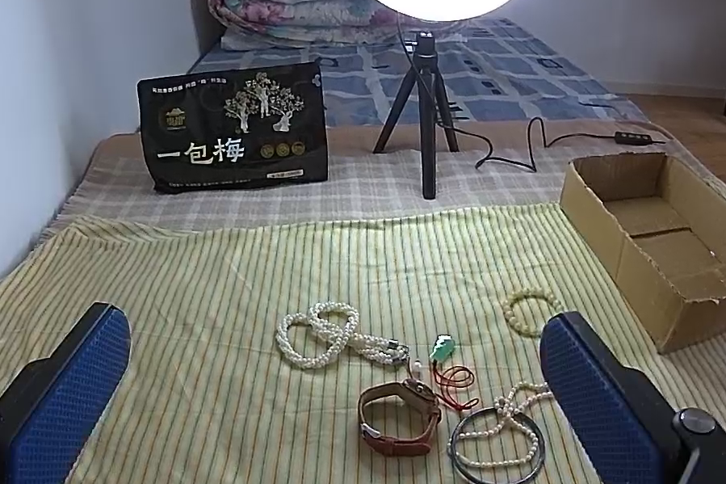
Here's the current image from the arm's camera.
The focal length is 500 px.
Q: is the black bag located at <233, 124> thinner than 20 centimeters across
Reply YES or NO.
A: YES
Q: How long is the black bag located at <233, 124> please (centimeters)?
A: 23.9 centimeters
Q: Is it the black bag located at <233, 124> or the striped cloth located at <183, 468> that's farther from the camera?
A: the black bag
